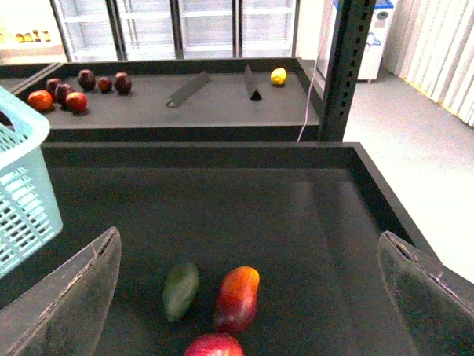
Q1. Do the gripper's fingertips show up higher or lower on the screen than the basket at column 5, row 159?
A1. lower

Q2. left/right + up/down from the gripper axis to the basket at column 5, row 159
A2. 22.0 cm to the left; 7.1 cm down

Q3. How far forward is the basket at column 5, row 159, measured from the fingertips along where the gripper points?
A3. approx. 19.1 cm

